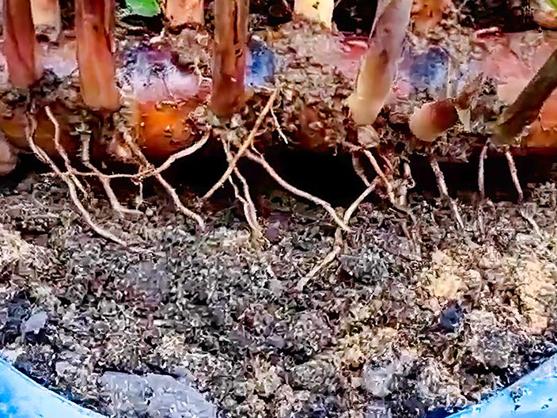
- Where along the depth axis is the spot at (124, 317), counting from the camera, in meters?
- 0.407 m.
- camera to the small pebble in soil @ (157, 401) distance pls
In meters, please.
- 0.387 m.
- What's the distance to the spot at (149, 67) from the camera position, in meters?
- 0.428 m.
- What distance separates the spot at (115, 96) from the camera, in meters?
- 0.419 m.
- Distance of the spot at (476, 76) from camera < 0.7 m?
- Yep.
